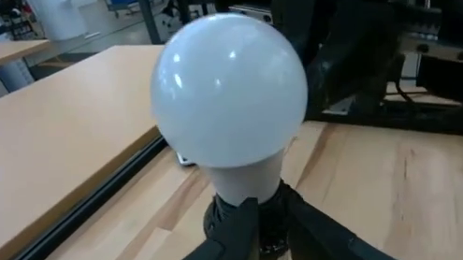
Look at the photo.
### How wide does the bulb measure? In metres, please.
0.047 m

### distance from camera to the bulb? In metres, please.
0.084 m

